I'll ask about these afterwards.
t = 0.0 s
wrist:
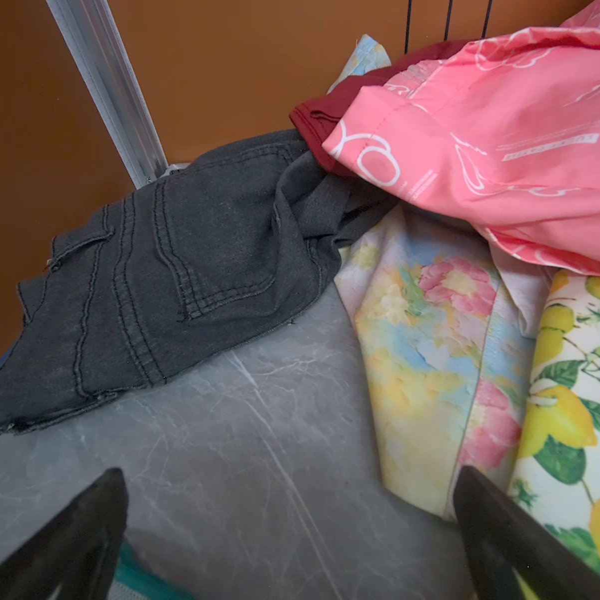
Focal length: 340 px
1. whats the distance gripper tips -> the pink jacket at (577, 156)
The distance separating the pink jacket at (577, 156) from the fingertips is 18.4 centimeters.
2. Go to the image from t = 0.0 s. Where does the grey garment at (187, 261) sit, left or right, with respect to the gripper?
Relative to my fingers, the grey garment at (187, 261) is on my left.
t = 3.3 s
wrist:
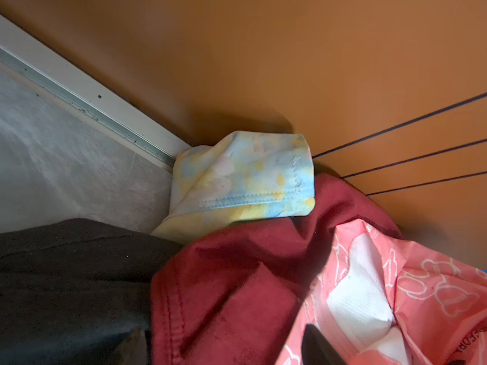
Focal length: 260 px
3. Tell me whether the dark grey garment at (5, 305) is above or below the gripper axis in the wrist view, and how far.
The gripper-frame vertical offset from the gripper line to the dark grey garment at (5, 305) comes out to 0.6 centimeters up.
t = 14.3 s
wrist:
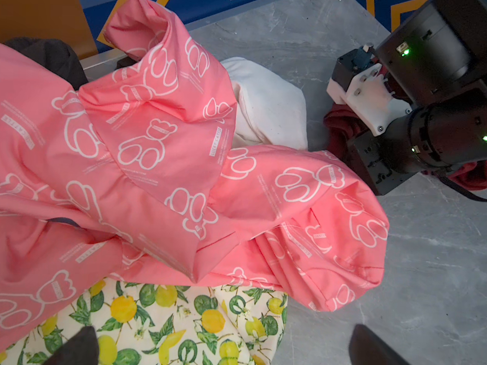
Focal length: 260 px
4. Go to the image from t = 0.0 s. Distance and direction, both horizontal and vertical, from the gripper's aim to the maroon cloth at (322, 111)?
You point straight at the maroon cloth at (322, 111) after moving 2.5 centimeters right and 9.0 centimeters up.
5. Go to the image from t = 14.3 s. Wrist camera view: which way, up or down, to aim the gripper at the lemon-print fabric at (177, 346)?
For the jaws to point directly at the lemon-print fabric at (177, 346), the camera frame direction is down.
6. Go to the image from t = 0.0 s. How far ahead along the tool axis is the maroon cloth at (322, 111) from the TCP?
The remaining forward travel before the fingers are even with the maroon cloth at (322, 111) is 22.3 centimeters.
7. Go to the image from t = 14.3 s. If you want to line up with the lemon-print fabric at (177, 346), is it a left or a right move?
The lemon-print fabric at (177, 346) is positioned to the gripper's left.
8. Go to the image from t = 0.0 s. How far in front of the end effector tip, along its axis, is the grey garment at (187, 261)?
The fingertips would draw level with the grey garment at (187, 261) after a forward move of 14.2 centimeters.
